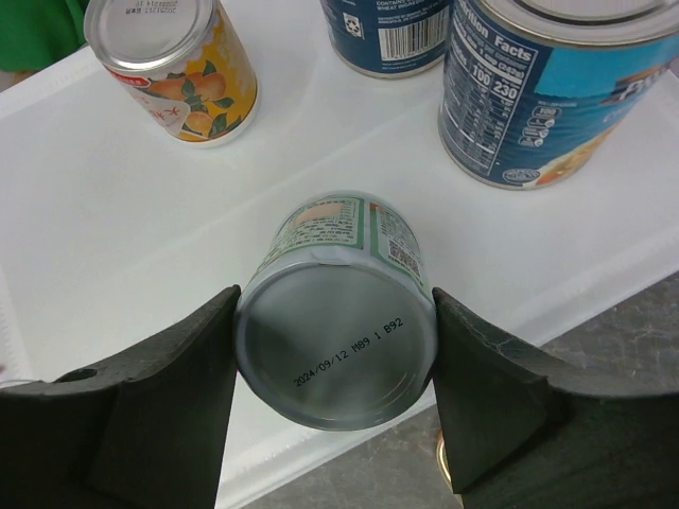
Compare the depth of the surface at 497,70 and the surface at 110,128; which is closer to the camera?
the surface at 497,70

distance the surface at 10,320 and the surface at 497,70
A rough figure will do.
28 centimeters

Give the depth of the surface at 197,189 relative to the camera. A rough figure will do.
25 centimeters

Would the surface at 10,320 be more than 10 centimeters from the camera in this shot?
yes

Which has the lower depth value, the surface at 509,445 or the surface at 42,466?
the surface at 42,466

